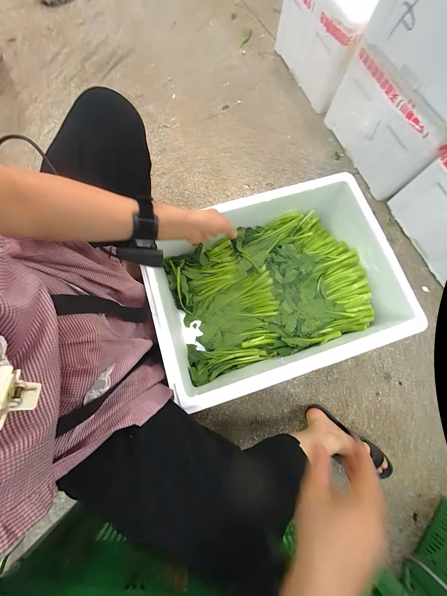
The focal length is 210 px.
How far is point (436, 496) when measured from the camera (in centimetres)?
58.8

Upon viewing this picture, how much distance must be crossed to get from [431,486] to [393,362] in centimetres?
34.2

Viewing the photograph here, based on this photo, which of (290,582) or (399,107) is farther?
(399,107)

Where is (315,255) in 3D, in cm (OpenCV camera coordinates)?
(25.6, -11.9, 58.0)

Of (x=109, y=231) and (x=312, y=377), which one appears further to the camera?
(x=312, y=377)

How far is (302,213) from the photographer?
1.952 ft

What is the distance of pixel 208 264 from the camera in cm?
60.1

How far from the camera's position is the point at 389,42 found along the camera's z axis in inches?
21.91

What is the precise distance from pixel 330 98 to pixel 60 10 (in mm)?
1360

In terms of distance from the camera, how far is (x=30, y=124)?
0.871 metres

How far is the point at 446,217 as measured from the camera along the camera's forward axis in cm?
63.0

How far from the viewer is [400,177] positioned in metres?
0.694

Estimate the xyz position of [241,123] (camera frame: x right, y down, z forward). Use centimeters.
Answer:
(7.4, -71.9, 85.7)

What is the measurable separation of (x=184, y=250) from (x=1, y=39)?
57.82 inches

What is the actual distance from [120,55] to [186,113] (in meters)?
0.441

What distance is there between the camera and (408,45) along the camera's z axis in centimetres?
52.7

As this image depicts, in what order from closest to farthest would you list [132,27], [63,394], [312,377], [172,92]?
[63,394] → [312,377] → [172,92] → [132,27]

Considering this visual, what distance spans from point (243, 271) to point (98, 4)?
1.591 meters

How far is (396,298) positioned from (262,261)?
32.9 cm

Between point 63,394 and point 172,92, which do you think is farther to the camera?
point 172,92

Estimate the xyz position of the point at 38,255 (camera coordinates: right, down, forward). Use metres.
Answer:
(-0.273, -0.063, 0.308)

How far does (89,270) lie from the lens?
1.165ft

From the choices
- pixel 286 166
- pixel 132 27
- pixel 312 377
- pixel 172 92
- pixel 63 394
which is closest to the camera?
pixel 63 394
